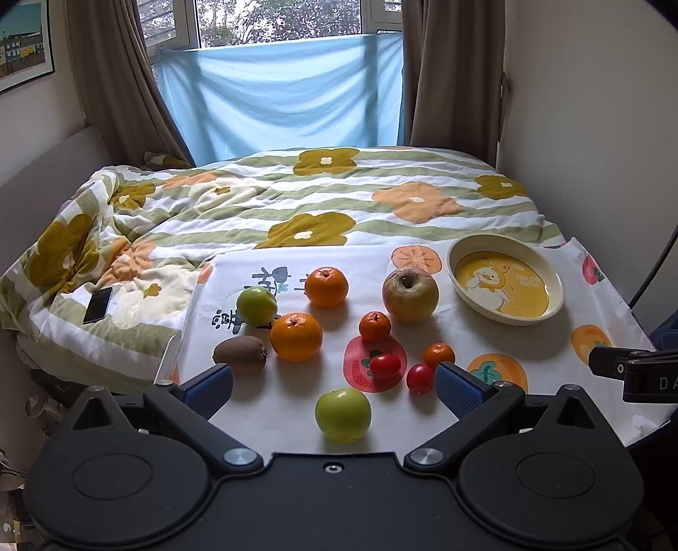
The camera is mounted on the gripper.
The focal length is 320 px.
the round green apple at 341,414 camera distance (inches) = 11
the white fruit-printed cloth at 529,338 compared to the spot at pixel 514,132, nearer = white fruit-printed cloth at 529,338
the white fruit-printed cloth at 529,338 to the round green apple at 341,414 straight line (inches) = 11
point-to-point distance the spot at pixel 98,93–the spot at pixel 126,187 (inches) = 27
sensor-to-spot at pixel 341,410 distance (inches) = 11
